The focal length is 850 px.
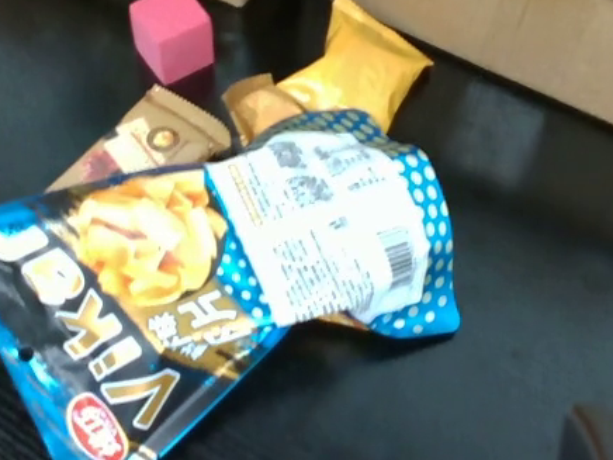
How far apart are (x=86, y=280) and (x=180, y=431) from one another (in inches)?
3.33

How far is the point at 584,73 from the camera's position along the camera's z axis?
0.50 m

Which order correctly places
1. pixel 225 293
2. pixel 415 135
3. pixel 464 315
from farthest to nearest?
pixel 415 135 > pixel 464 315 > pixel 225 293

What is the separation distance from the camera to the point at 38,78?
1.717 feet

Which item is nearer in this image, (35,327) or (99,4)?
(35,327)

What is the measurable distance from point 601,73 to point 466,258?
13.3cm

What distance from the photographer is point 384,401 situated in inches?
16.83

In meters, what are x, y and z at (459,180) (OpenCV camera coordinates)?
(0.089, -0.029, 0.501)

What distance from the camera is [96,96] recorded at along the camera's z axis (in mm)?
519

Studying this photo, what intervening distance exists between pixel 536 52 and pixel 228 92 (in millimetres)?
183

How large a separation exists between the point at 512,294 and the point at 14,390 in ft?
0.86

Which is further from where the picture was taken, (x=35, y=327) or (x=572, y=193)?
(x=572, y=193)

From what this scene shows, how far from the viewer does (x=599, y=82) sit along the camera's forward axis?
0.50 meters

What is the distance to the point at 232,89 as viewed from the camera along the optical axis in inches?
19.06

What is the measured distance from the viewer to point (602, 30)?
1.540 feet

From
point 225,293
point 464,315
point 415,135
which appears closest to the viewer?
point 225,293

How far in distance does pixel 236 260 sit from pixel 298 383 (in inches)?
2.95

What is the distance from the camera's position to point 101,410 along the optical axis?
0.40 metres

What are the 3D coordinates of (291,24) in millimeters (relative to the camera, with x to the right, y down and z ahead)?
(-10, -135, 561)

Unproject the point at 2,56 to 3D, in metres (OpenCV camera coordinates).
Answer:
(-0.190, -0.108, 0.530)

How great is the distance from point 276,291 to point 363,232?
0.05 m

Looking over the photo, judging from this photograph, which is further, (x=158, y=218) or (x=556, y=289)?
(x=556, y=289)

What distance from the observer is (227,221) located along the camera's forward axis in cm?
40.6
